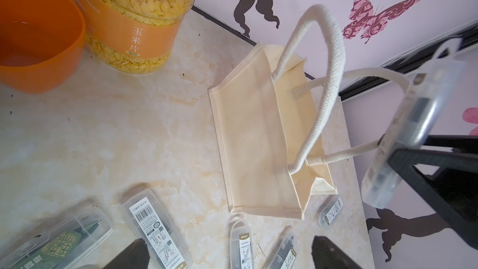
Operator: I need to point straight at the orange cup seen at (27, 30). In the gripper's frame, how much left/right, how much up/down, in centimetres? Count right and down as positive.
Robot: -25.6, -11.1
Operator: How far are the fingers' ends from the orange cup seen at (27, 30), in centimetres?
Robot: 34.5
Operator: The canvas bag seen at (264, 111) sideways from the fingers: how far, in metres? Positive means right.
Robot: 0.054
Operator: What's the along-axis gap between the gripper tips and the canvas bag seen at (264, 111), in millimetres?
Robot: 199
